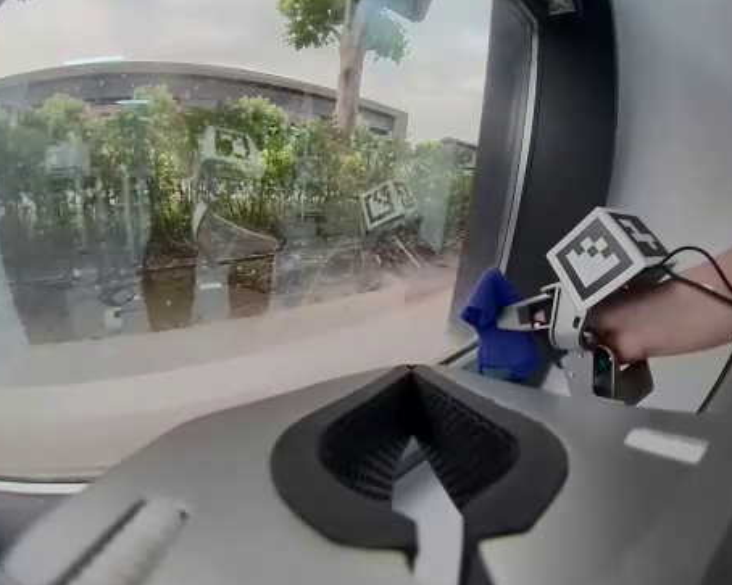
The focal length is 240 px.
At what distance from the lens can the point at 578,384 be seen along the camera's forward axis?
17.2 centimetres

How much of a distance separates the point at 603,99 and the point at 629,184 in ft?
0.408

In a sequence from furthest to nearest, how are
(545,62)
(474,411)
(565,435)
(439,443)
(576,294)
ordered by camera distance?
(545,62) → (576,294) → (439,443) → (474,411) → (565,435)

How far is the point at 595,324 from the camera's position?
145 mm

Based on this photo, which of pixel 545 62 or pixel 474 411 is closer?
pixel 474 411

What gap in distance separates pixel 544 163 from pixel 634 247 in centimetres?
22.6

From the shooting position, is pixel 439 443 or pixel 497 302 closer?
pixel 439 443

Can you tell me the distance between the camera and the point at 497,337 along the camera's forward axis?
0.290 m

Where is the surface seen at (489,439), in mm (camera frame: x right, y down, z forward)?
(35, 47, 64)

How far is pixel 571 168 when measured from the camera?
229mm

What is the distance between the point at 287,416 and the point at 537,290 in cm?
38.3

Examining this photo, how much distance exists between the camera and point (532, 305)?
21.0cm

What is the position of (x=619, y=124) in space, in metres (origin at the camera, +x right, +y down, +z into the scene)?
(0.336, -0.218, 0.167)

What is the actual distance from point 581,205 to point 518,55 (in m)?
0.258

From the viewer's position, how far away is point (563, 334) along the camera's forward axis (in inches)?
6.51

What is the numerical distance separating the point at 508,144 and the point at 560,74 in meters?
0.135

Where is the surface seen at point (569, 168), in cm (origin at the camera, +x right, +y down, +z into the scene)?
(27.5, -16.5, 23.1)

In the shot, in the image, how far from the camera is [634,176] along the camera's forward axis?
0.177 m

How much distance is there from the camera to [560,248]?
166 mm

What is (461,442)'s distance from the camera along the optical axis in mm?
78

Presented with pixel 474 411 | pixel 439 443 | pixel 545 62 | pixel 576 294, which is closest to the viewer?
pixel 474 411

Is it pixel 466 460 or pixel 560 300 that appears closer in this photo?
pixel 466 460

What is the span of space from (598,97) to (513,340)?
0.357 meters
